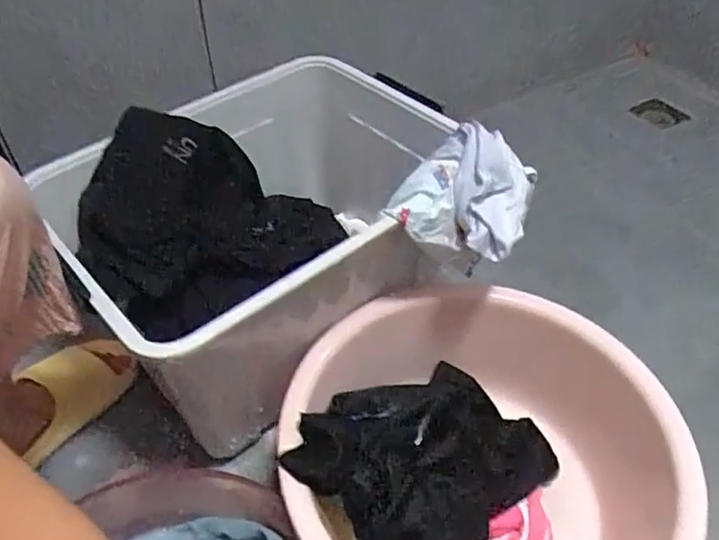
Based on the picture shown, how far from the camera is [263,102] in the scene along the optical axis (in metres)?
0.847

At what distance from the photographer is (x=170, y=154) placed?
28.46 inches

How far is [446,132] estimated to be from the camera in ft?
2.401

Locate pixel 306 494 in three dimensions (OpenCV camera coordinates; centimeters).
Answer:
(-4.9, 20.6, 55.6)

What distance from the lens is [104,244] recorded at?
2.356 feet

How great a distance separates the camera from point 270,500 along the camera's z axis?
58.3cm

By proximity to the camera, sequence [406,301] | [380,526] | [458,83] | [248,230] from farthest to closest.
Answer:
[458,83] > [248,230] > [406,301] > [380,526]

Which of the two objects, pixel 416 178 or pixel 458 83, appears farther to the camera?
pixel 458 83

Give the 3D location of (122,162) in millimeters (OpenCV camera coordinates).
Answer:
(-281, -127, 706)

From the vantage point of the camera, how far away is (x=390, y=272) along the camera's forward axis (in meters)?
0.700

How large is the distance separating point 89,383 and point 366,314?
0.350 metres

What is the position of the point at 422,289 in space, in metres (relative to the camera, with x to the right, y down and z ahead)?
(0.074, 0.023, 0.720)

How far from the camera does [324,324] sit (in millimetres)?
692

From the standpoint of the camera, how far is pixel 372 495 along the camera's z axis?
602 mm

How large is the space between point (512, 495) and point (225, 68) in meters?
0.799

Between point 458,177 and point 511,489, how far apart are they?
328 millimetres

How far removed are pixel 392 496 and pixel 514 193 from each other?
12.84 inches

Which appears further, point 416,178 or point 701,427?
point 701,427

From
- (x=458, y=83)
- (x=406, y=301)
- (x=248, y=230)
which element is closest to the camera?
(x=406, y=301)

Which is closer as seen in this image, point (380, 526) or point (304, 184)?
point (380, 526)

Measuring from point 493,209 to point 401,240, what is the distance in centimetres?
11.0

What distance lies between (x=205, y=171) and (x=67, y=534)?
1.692 feet

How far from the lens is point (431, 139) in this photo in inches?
29.63
